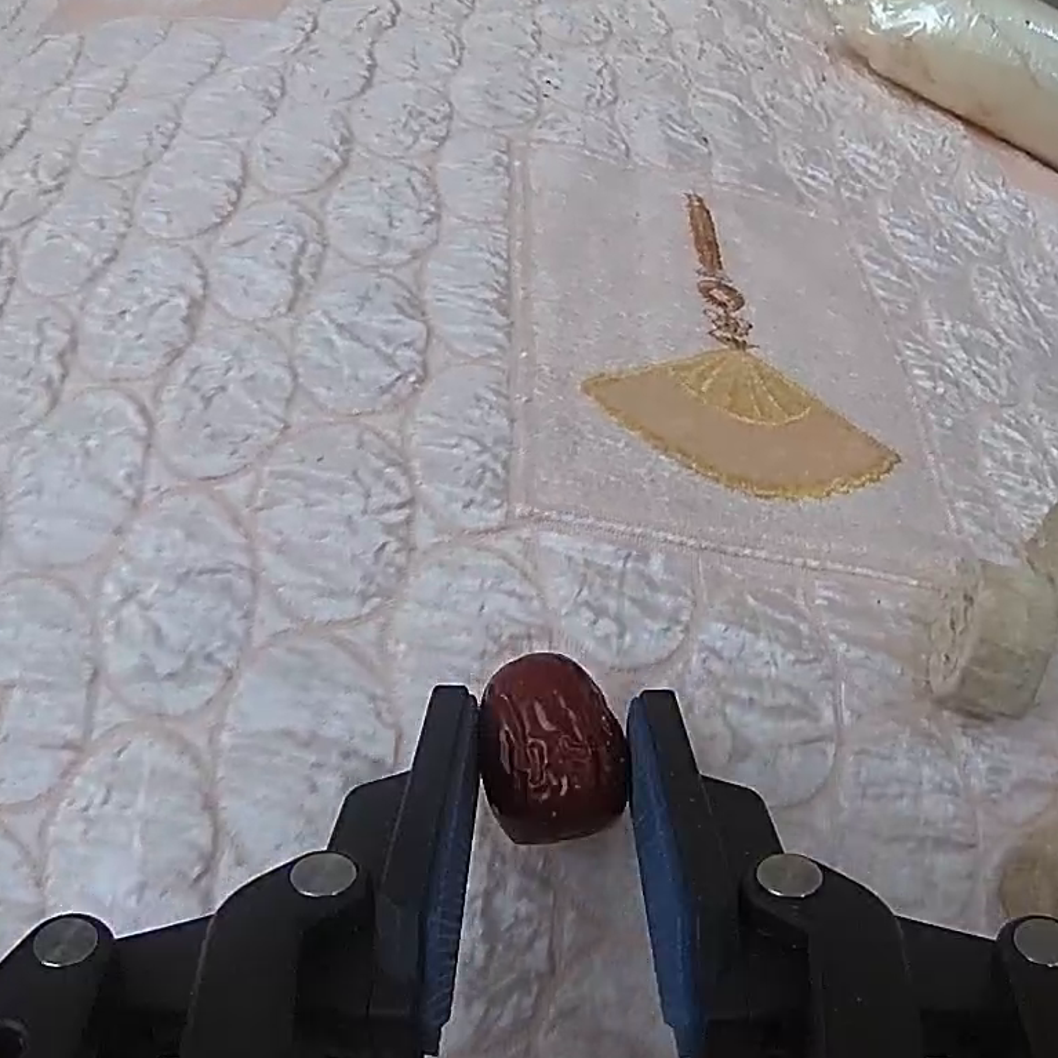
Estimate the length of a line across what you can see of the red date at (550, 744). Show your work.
Actual size ≈ 2.8 cm
Endpoints: (532, 653), (571, 841)
Size in the image = √((571 - 532)² + (841 - 653)²) = 192 px
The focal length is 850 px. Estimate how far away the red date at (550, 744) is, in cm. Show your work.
Distance = focal length × actual size / size in the image = 850 × 2.8 / 192 = 12.4 cm
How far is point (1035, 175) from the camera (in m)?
0.29
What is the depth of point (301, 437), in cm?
16.7
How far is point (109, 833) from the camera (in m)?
0.12
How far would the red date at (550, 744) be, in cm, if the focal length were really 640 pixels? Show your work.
Distance = focal length × actual size / size in the image = 640 × 2.8 / 192 = 9.3 cm
